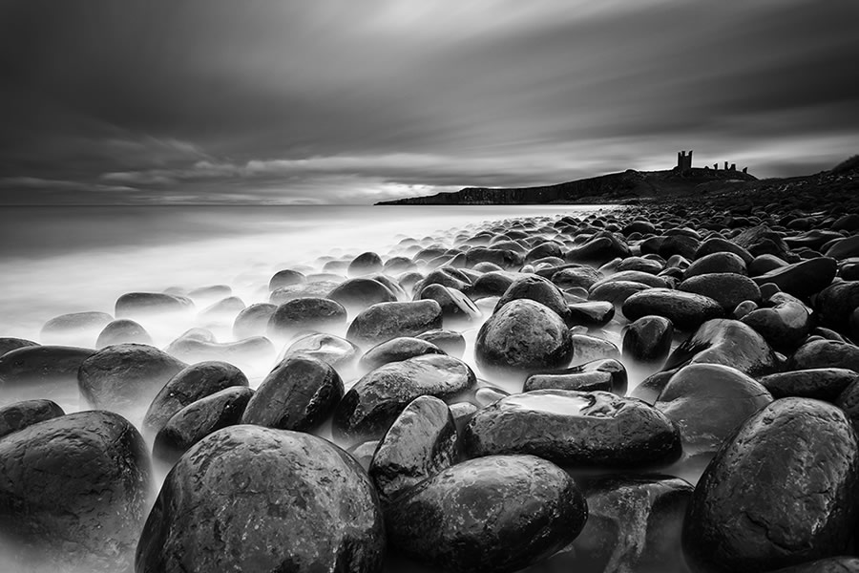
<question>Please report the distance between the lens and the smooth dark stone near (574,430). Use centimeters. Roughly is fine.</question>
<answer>Approx. 186 cm.</answer>
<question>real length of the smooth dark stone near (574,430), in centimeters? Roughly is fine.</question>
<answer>Approx. 70 cm.</answer>
